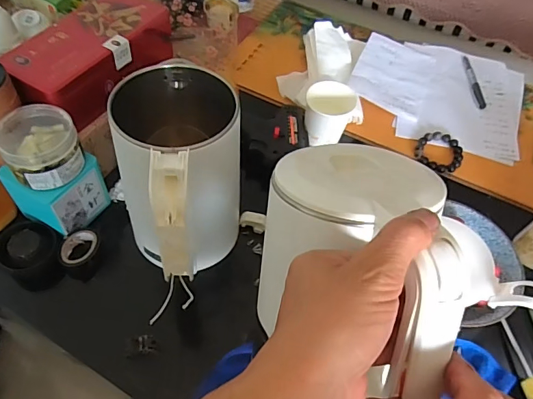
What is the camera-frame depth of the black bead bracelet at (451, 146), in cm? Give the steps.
Opposite edges: (414, 152), (463, 152)
True span across the view ~ 7.6 cm
Apparent span = 463 - 414 = 49 px
Focal length ~ 420 px
Depth = focal length * true span / apparent span = 420 * 7.6 / 49 = 65.1 cm
